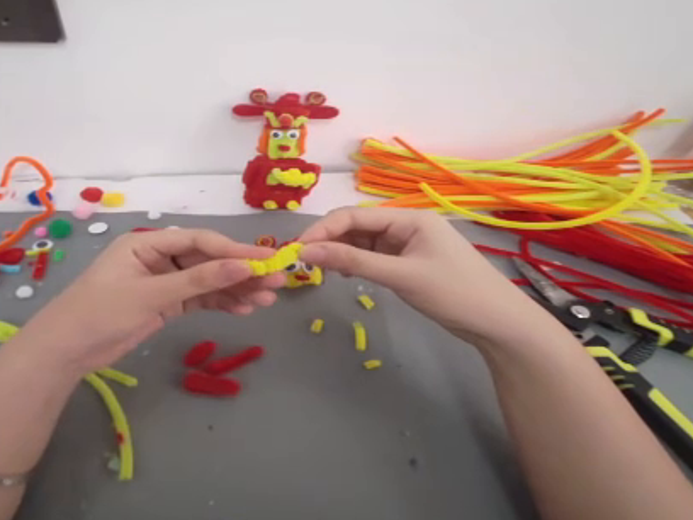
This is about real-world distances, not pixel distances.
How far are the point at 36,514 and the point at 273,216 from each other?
0.935 feet

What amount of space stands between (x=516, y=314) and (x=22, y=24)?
1.280 feet

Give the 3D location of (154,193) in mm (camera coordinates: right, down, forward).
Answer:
(-176, -79, 461)

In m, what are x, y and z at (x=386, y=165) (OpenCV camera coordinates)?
(0.036, -0.115, 0.484)

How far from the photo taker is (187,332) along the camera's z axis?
359mm

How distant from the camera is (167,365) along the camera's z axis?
340 mm

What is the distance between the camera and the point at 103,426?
31.2 cm

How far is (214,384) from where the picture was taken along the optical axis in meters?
0.337

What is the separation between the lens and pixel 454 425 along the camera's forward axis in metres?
0.352

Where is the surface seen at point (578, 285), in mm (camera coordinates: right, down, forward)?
(164, 19, 430)

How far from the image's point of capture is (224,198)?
466 mm

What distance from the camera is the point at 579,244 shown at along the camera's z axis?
44.3cm

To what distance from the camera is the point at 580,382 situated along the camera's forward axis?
276mm

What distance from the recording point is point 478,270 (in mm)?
283
